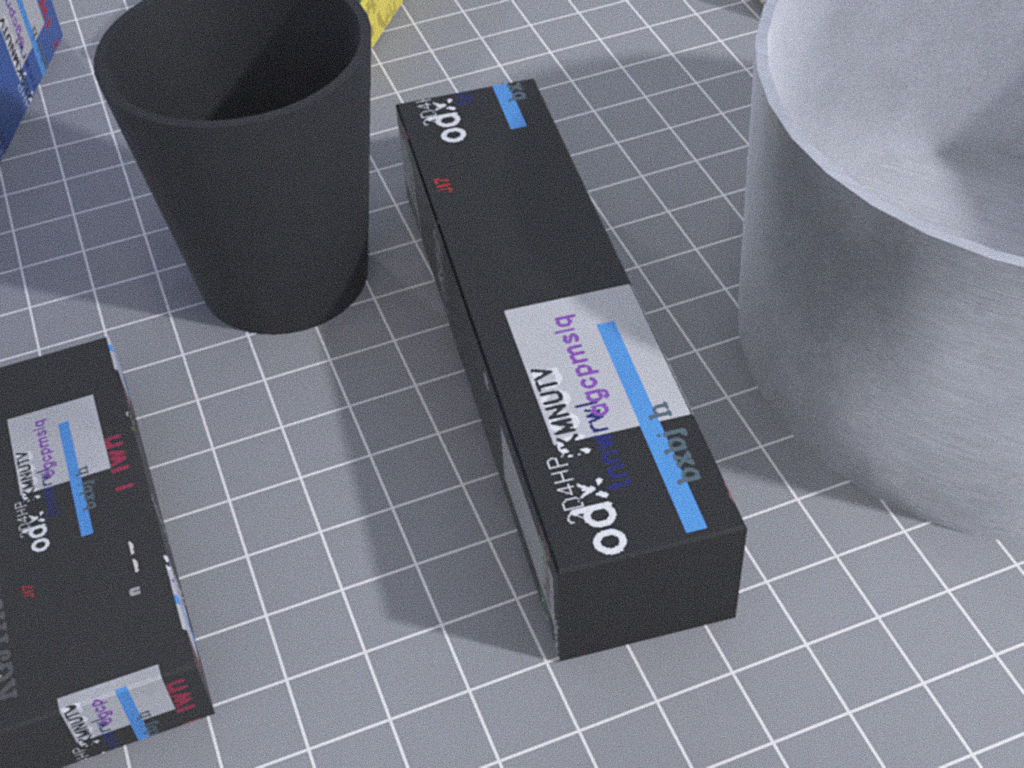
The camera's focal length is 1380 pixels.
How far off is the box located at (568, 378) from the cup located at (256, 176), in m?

0.101

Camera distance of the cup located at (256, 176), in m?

0.373

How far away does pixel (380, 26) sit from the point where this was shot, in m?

0.534

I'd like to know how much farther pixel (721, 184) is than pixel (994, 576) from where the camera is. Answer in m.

0.112

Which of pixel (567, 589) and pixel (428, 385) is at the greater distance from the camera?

pixel (428, 385)

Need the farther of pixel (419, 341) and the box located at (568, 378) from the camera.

pixel (419, 341)

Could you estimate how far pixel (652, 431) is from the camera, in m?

0.344

